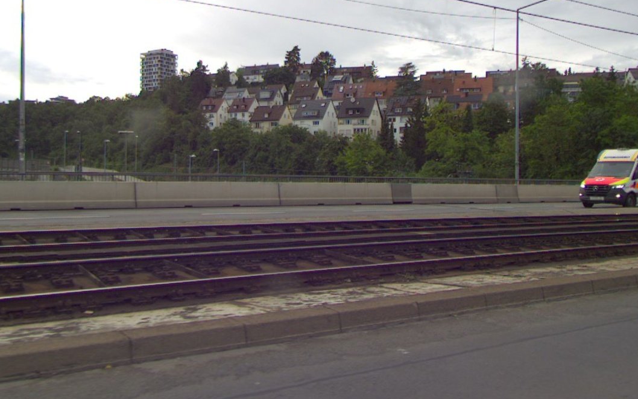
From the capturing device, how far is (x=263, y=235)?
1216 centimetres

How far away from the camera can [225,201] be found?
879 inches

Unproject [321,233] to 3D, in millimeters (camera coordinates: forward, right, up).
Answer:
(11742, 12, -636)

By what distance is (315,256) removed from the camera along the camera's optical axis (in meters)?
9.69

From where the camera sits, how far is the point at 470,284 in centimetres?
784

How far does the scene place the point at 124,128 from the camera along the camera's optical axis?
5898 cm

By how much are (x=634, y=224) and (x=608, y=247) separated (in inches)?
243

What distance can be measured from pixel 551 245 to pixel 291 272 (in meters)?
5.96

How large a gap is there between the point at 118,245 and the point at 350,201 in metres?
16.0

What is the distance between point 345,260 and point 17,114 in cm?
1573

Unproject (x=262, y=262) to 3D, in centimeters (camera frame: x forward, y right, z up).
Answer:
(903, -88, -92)

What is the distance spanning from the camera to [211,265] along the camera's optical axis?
328 inches

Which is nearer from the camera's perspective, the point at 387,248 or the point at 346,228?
the point at 387,248

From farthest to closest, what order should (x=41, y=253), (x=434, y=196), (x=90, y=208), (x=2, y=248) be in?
(x=434, y=196)
(x=90, y=208)
(x=2, y=248)
(x=41, y=253)

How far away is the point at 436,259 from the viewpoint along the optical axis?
9677 mm

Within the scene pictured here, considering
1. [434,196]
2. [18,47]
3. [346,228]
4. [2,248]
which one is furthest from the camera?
[434,196]

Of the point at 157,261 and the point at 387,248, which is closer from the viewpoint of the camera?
the point at 157,261

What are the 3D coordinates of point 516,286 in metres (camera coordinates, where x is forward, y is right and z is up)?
(7.14, 2.19, -0.93)

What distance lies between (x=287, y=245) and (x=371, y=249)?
1.63 meters

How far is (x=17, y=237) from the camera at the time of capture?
10.1 metres

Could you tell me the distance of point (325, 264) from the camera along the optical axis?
928 cm

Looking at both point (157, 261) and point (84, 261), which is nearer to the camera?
point (84, 261)

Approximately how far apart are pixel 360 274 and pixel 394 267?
663 mm
